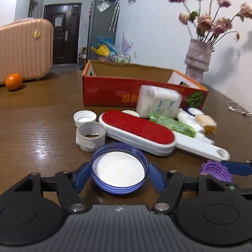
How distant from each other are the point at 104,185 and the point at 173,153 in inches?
5.44

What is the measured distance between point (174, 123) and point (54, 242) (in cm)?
25.0

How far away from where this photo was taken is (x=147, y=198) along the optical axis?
0.155 m

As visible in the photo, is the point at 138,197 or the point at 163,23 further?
the point at 163,23

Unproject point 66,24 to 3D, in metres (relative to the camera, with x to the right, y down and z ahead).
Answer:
(-1.801, -3.184, 3.416)

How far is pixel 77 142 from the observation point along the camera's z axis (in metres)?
0.205

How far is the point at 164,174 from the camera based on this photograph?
0.105 m

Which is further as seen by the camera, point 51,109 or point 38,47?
point 38,47

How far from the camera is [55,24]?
327.2cm

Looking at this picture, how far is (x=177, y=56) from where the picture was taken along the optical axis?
42.72 inches

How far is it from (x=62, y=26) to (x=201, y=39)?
4.555 meters

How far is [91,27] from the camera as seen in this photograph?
2.407 metres

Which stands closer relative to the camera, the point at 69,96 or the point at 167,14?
the point at 69,96

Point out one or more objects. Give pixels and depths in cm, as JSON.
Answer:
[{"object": "blue lid", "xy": [118, 170], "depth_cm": 15.6}]

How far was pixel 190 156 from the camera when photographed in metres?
0.226

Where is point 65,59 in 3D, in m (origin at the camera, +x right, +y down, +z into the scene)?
(-1.934, -2.181, 4.067)

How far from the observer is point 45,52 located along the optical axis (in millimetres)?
408

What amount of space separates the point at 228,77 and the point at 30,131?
3.044 feet
